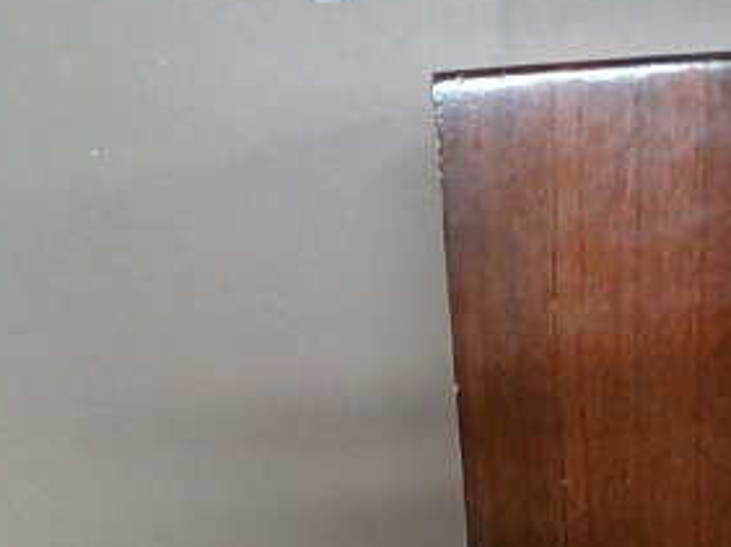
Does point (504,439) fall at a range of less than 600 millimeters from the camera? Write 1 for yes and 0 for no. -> 1
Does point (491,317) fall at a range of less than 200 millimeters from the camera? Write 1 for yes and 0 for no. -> 0
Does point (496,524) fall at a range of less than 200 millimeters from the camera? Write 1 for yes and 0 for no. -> 0
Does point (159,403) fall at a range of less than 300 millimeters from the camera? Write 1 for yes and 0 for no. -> 0
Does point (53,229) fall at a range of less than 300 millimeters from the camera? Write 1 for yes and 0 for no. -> 0
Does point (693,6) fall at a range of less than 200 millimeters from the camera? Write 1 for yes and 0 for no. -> 0
